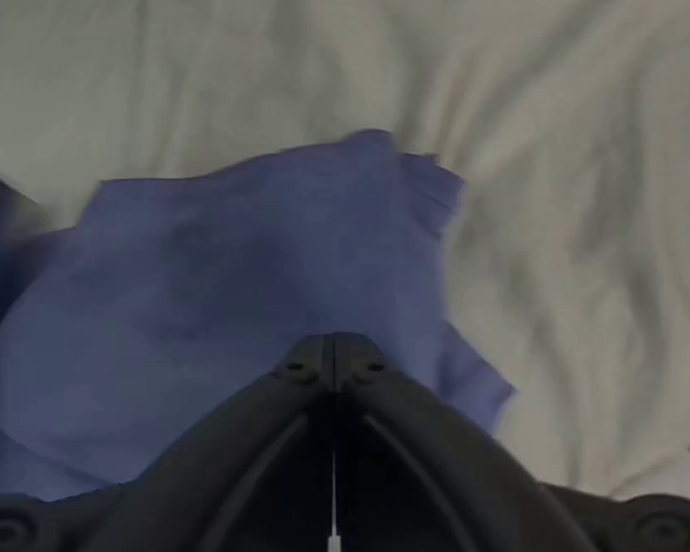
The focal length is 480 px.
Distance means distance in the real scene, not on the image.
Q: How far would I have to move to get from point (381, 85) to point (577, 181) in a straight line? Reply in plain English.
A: Taking depth into account, point (381, 85) and point (577, 181) are 11.9 cm apart.
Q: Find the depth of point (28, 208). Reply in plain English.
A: In this image, the depth of point (28, 208) is roughly 26.4 cm.
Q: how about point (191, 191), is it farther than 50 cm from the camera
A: no
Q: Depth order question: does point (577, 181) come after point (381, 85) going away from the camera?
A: no
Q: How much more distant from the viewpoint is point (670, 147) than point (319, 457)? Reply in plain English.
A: Compared with point (319, 457), point (670, 147) is farther from the lens by 11.3 cm.
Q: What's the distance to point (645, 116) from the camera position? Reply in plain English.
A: From the lens, point (645, 116) is about 21.4 cm away.
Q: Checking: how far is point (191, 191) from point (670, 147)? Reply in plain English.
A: distance from point (191, 191) to point (670, 147) is roughly 25.5 cm
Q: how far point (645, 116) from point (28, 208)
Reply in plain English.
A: The segment joining point (645, 116) and point (28, 208) has a length of 37.6 cm.
